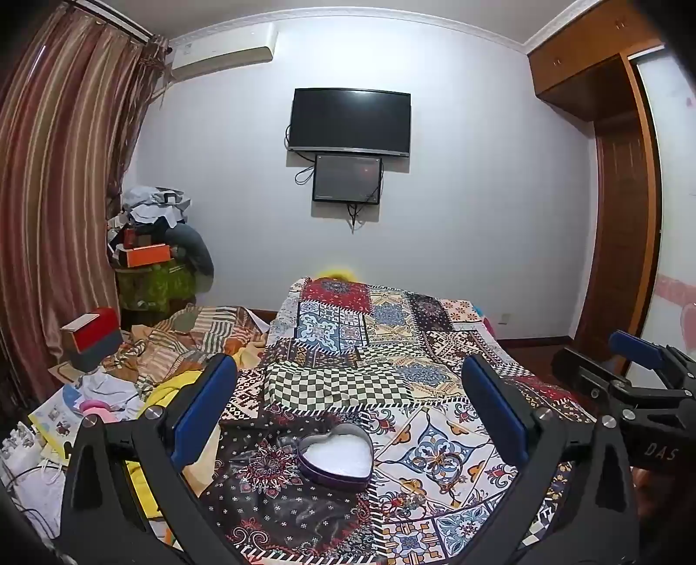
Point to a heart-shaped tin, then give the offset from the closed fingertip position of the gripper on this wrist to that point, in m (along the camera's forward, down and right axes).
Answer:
(334, 456), offset (0.160, 0.194, -0.019)

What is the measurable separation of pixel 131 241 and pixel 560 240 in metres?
2.995

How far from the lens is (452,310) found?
0.944 meters

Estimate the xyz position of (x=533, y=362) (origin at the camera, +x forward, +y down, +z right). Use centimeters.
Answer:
(162.0, 62.7, 140.5)

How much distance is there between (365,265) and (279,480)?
1483 millimetres

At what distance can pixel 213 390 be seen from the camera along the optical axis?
85 millimetres

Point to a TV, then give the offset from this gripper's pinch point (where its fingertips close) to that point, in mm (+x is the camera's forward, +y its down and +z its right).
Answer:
[349,121], offset (1273, -982, 4)

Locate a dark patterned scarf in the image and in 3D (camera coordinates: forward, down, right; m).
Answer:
[269,491], at (0.230, 0.248, -0.093)

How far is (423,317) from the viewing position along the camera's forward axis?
2.933ft

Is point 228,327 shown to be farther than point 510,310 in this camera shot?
No

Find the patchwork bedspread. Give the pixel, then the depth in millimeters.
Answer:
(390, 361), 598 millimeters

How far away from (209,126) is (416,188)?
4.870 feet

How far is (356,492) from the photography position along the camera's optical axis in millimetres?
251

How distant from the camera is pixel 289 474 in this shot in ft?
0.870

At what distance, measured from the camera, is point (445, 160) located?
4.948 feet

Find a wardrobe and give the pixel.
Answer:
[626, 244]

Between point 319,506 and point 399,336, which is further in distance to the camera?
point 399,336

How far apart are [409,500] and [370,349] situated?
0.477 metres

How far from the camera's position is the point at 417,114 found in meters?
1.436

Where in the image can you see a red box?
[94, 337]

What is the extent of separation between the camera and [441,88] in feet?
4.536

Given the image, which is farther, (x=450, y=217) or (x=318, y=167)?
(x=450, y=217)

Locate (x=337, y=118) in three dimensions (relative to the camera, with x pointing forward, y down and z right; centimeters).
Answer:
(140.0, -97.0, -7.2)
